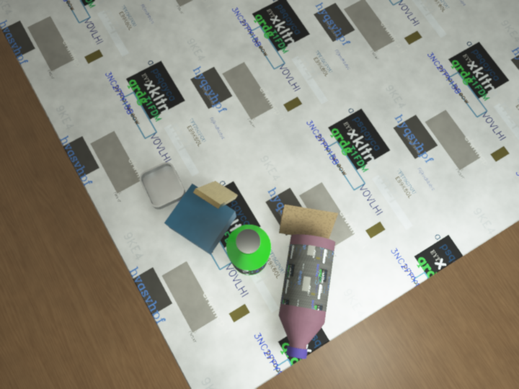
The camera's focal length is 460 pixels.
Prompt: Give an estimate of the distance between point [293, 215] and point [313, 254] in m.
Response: About 0.07 metres.

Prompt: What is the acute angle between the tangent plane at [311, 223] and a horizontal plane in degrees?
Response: About 65°.

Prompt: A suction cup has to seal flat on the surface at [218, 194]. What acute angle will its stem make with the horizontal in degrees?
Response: About 26°.

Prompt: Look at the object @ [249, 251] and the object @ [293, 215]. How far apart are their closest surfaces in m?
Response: About 0.03 metres.

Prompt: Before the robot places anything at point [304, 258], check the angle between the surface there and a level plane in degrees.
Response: About 20°.

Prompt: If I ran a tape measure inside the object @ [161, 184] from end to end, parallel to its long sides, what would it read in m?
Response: About 0.06 metres.

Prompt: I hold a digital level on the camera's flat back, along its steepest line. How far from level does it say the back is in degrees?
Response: About 13°.

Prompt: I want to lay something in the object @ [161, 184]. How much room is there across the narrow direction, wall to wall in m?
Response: About 0.05 metres.

